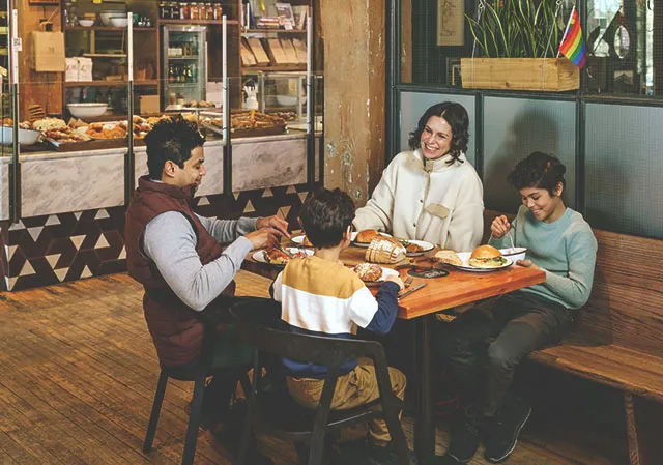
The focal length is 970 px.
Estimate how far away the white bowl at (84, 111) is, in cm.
674.2
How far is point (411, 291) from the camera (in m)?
3.24
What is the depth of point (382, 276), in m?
3.35
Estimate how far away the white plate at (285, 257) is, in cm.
374.6
